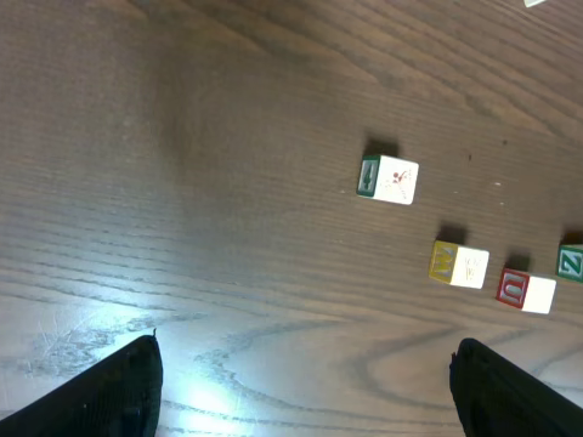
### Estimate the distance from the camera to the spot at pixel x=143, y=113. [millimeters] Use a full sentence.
Along the camera's viewing axis, the spot at pixel x=143, y=113 is 247mm out.

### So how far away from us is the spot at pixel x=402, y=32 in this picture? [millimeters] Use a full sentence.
The camera is separated from the spot at pixel x=402, y=32 by 289mm.

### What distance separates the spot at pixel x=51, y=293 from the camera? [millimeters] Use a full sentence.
The z-distance from the camera to the spot at pixel x=51, y=293 is 244mm.

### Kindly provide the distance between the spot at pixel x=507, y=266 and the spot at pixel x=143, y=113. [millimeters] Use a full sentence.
The estimated distance from the spot at pixel x=143, y=113 to the spot at pixel x=507, y=266 is 317mm.

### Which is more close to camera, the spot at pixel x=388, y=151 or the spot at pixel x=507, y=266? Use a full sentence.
Out of the spot at pixel x=388, y=151 and the spot at pixel x=507, y=266, closest to the camera is the spot at pixel x=388, y=151.

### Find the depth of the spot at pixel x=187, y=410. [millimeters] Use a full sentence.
From where the picture was taken, the spot at pixel x=187, y=410 is about 277mm away.

